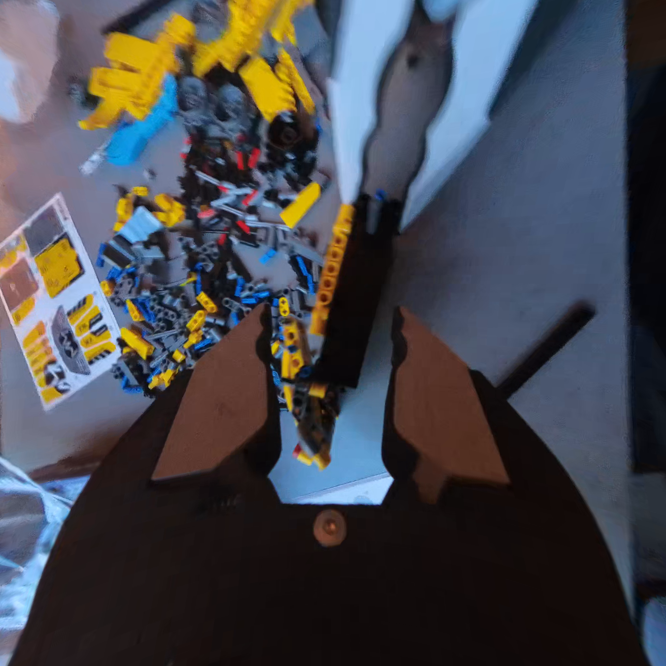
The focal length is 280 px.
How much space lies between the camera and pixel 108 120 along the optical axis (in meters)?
0.27

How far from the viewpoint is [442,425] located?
0.240 feet

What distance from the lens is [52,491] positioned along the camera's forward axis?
8.74 inches

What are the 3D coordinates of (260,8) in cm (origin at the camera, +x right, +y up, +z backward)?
(-5.7, 25.7, -22.2)

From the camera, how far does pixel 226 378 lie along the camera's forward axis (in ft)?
0.28

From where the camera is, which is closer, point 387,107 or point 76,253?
point 387,107

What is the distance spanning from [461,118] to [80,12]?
41.9 cm

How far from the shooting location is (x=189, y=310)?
0.784 ft

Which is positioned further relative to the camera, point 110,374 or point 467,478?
point 110,374

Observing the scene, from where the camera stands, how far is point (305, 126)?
0.23 meters

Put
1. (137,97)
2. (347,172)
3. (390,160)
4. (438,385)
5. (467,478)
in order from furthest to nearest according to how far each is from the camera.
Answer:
(137,97), (390,160), (347,172), (438,385), (467,478)

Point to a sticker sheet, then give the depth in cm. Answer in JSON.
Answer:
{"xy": [54, 299], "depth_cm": 29.3}

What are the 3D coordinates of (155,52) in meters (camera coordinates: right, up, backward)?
(-0.154, 0.243, -0.241)

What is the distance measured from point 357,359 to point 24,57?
0.42 metres

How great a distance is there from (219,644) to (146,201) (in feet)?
1.07

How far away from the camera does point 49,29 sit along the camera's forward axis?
272 millimetres

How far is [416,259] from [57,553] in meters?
0.22

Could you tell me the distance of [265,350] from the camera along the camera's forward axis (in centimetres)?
10.4
